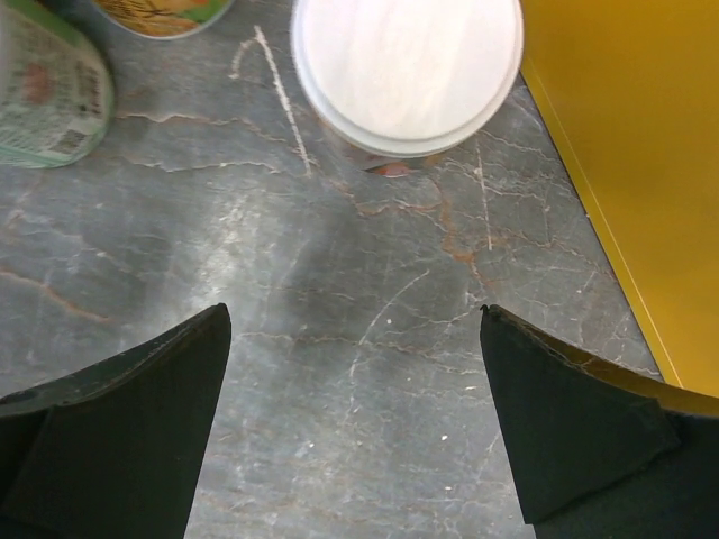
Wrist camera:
how much do we shift the wrist sideways to center the fingers on the white lid seen at (408, 75)
Right: 0.016 m

What is the separation between the fingertips and the grey-lidded small can seen at (56, 83)?
Around 0.135 m

how far away is the white lid seen at (408, 75) from the camera in this shot
Around 0.122 m

